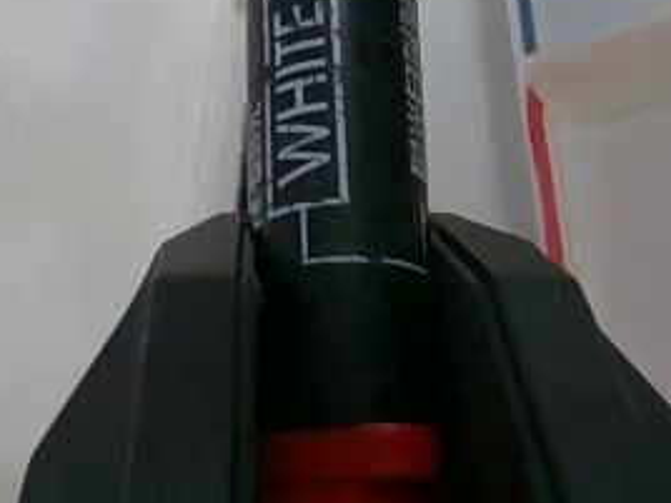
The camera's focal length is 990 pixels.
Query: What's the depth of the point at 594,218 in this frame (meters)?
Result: 0.159 meters
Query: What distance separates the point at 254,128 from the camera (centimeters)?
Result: 9.8 centimeters
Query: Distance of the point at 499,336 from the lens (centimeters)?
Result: 7.3 centimeters
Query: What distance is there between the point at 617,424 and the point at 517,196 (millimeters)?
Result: 106 millimeters
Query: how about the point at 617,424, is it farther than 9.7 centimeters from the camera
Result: no
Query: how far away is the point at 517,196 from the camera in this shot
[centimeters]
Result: 17.0 centimeters
